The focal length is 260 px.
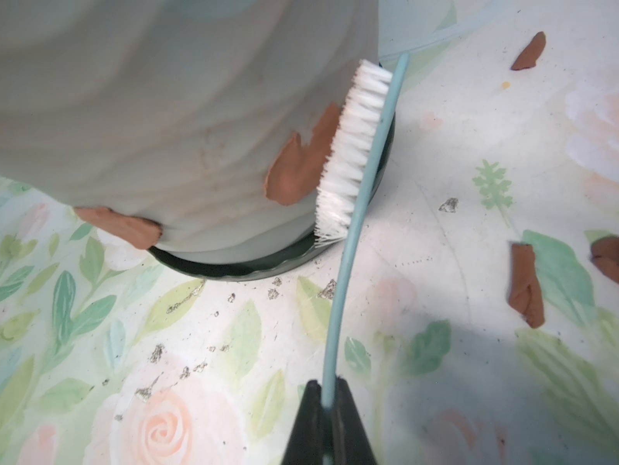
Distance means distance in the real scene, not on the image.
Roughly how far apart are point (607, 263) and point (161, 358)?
10.90 inches

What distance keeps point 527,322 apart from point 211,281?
0.199 metres

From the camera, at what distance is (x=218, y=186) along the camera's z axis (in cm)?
10.6

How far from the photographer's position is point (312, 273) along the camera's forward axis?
0.178 metres

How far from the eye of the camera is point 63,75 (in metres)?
0.066

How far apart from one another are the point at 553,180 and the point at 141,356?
0.981 feet

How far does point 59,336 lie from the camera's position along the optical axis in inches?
8.46

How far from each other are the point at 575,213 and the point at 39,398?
1.262 ft

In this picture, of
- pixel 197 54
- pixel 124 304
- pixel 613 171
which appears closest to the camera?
pixel 197 54

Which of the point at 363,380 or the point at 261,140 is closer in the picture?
the point at 261,140

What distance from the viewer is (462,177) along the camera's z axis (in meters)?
0.176

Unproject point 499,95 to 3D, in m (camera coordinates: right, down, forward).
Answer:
(0.143, -0.096, 0.193)

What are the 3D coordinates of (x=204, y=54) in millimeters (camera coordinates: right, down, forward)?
(-29, -46, 74)

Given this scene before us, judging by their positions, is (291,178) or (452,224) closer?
(291,178)

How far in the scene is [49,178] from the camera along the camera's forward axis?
0.091 meters

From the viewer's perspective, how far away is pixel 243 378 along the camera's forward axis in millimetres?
164

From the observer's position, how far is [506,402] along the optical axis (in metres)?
0.126
